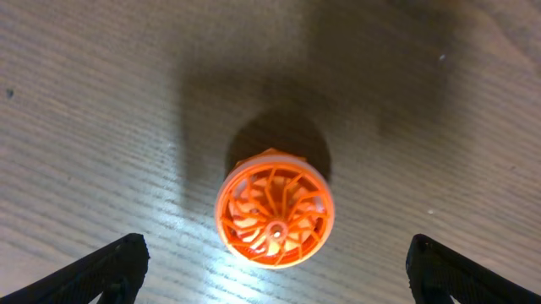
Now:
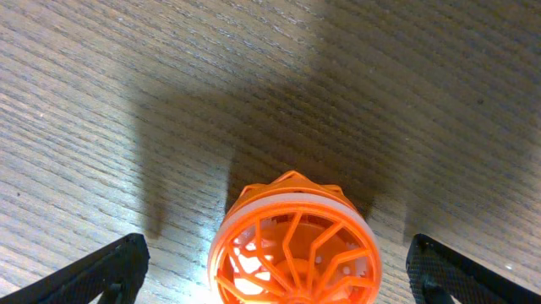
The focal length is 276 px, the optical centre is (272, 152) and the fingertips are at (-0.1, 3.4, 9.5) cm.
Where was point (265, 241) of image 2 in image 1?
[254, 191]
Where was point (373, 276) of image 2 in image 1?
[327, 210]
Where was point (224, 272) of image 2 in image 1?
[226, 214]
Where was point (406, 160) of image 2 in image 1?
[349, 138]
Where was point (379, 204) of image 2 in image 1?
[333, 170]
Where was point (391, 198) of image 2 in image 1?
[342, 165]
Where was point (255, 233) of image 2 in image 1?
[247, 185]
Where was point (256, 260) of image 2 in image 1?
[248, 204]
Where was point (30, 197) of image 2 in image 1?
[77, 180]
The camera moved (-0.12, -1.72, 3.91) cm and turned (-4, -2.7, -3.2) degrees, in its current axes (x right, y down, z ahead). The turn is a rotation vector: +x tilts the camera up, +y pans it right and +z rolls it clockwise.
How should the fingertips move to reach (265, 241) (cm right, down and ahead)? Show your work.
Match in image 1: (254, 191)
Lens distortion: small
Corrected for the turn = (254, 191) rotated by (4, 2.7, 3.2) degrees = (266, 171)
Shift in y = 171 - 241 = -70 px
Pixels from centre = 171 - 152 = 19 px
Depth = (focal length * move down - pixels from centre * move ahead) / shift = (276 * (-1.72) - 19 * 3.91) / (-70) = (-474.72 - 74.29) / (-70) = -549.01 / (-70) = 7.8 cm
Right of the camera = (x - centre x) * depth / focal length = (265 - 272) * 7.8 / 276 = -0.2 cm
Down from the camera = (y - centre y) * depth / focal length = (241 - 152) * 7.8 / 276 = 2.5 cm
From the fingertips = (right, down, depth) - fingertips = (-0.2, 2.5, 7.8) - (-0.1, 3.4, 9.5) = (-0.1, -0.9, -1.7) cm
Is that point where the fingertips would close? maybe
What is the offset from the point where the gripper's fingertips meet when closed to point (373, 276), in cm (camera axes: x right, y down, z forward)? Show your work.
Match in image 1: (327, 210)
Lens distortion: small
Corrected for the turn = (327, 210) rotated by (4, 2.7, 3.2) degrees = (337, 194)
Shift in y = 194 - 276 = -82 px
Pixels from centre = 194 - 152 = 42 px
Depth = (focal length * move down - pixels from centre * move ahead) / shift = (276 * (-1.72) - 42 * 3.91) / (-82) = (-474.72 - 164.22) / (-82) = -638.94 / (-82) = 7.8 cm
Right of the camera = (x - centre x) * depth / focal length = (373 - 272) * 7.8 / 276 = 2.9 cm
Down from the camera = (y - centre y) * depth / focal length = (276 - 152) * 7.8 / 276 = 3.5 cm
From the fingertips = (right, down, depth) - fingertips = (2.9, 3.5, 7.8) - (-0.1, 3.4, 9.5) = (3.0, 0.1, -1.7) cm
Is that point where the fingertips would close? maybe
